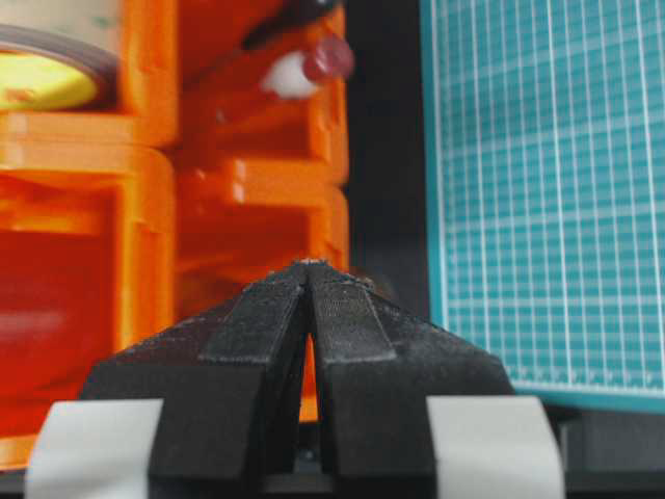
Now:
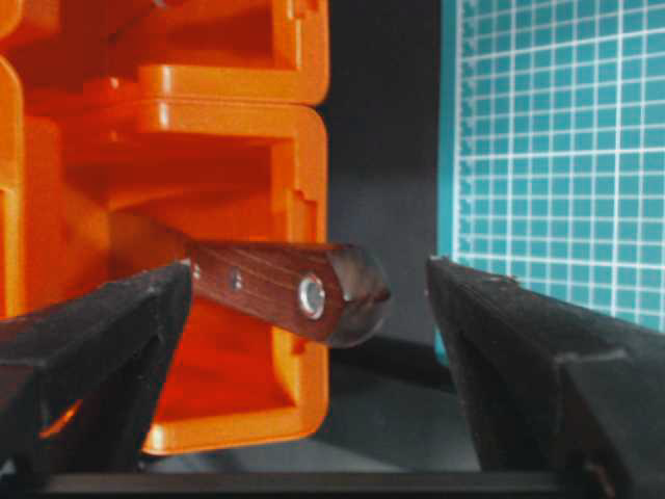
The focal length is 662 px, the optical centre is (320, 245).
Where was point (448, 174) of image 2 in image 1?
[435, 241]
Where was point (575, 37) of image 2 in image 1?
[523, 137]
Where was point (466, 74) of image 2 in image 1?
[445, 167]
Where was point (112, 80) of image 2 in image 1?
[201, 171]
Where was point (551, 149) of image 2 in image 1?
[511, 219]
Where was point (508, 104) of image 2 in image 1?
[478, 187]
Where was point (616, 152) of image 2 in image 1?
[559, 219]
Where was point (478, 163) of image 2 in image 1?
[458, 233]
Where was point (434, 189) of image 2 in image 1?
[425, 255]
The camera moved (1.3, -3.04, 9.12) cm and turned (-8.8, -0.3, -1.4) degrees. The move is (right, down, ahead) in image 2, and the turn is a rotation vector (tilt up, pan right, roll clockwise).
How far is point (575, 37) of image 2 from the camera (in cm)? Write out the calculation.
Match in image 1: (523, 137)
Lens distortion: small
Without the rotation = (523, 137) rotated by (8.8, 0.3, 1.4) degrees = (538, 34)
Parallax in x = 538 - 575 = -37 px
Pixels from centre = 538 - 320 = 218 px
Depth = (focal length * move right - pixels from centre * move ahead) / parallax = (662 * 1.3 - 218 * 9.12) / (-37) = (860.6 - 1988.16) / (-37) = -1127.56 / (-37) = 30.5 cm
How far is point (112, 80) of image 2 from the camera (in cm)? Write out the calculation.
Match in image 1: (201, 171)
Lens distortion: small
Without the rotation = (201, 171) rotated by (8.8, 0.3, 1.4) degrees = (204, 63)
Parallax in x = 204 - 112 = 92 px
Pixels from centre = 204 - 320 = -116 px
Depth = (focal length * move right - pixels from centre * move ahead) / parallax = (662 * 1.3 - (-116) * 9.12) / 92 = (860.6 - (-1057.92)) / 92 = 1918.52 / 92 = 20.9 cm
